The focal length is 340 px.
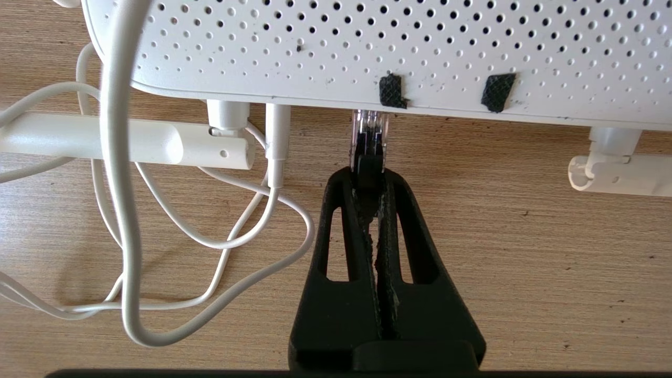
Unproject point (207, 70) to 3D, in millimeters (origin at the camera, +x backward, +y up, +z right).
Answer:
(-106, 39, -41)

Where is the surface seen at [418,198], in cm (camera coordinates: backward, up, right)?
(-16.8, -0.1, 4.1)

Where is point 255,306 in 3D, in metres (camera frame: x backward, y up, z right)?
(-0.186, -0.061, -0.045)

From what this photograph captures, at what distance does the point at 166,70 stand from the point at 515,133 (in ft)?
0.486

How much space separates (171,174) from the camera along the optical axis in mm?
164

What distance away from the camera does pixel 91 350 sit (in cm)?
19.4

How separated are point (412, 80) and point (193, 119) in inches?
4.07

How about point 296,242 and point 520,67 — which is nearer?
point 520,67

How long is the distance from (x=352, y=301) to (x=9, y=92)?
0.181 meters

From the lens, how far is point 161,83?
10.8 cm

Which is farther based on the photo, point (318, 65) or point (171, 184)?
point (171, 184)

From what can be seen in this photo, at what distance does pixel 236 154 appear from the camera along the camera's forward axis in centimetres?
12.9

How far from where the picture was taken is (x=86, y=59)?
5.78 inches

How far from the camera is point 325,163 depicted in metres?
0.163

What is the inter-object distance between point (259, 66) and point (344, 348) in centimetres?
8.7

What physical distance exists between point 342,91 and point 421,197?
0.076m

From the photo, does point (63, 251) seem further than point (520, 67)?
Yes

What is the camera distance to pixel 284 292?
18.3 cm

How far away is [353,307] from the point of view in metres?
0.080

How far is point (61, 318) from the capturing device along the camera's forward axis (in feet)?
0.604

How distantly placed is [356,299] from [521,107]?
0.088 metres
